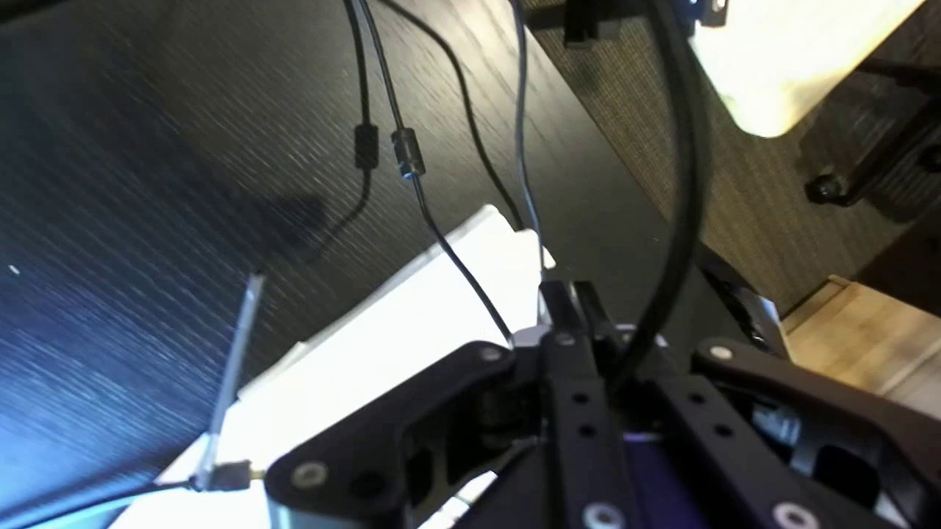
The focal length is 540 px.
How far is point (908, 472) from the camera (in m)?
0.091
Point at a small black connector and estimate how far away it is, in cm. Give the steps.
Position in the image: (403, 137)
Edges: (401, 128), (414, 176)
Apparent span = √((414 - 401)² + (176 - 128)²) = 50 px
True span ≈ 3.0 cm
Depth = focal length · true span / apparent span = 540 · 3.0 / 50 = 32.4 cm
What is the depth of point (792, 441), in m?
0.109
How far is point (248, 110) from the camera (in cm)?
29.9
